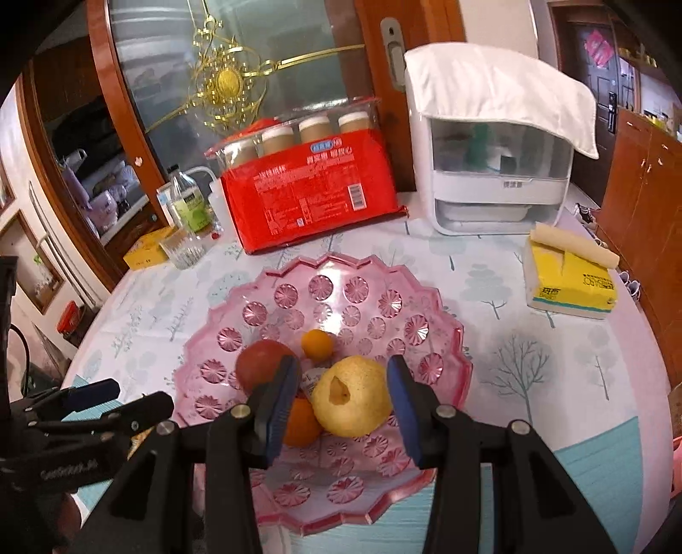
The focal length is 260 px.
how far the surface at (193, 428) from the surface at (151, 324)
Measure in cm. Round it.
About 44 centimetres apart.
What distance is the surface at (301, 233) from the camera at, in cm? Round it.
It's about 42 centimetres away.
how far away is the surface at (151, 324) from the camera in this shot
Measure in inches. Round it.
Its depth is about 15 inches.
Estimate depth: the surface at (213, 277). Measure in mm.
It's roughly 443 millimetres from the lens.
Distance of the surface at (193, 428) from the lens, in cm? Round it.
Looks like 7 centimetres.
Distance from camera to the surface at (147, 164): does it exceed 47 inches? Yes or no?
No
